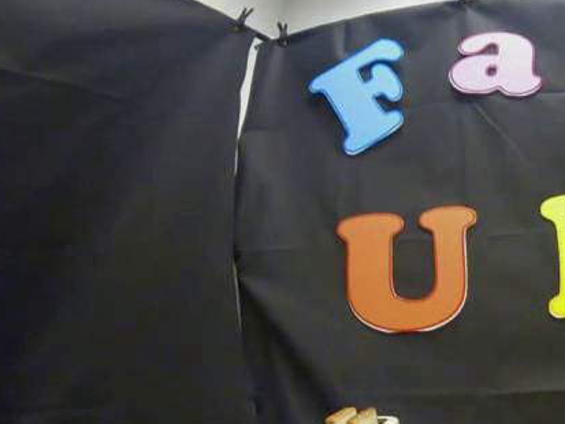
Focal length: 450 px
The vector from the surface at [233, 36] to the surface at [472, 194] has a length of 864 millimetres.
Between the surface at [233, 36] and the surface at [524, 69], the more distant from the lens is the surface at [233, 36].
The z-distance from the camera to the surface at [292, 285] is 976 millimetres.
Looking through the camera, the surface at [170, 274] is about 919 millimetres away.
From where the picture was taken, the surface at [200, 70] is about 1103 millimetres away.
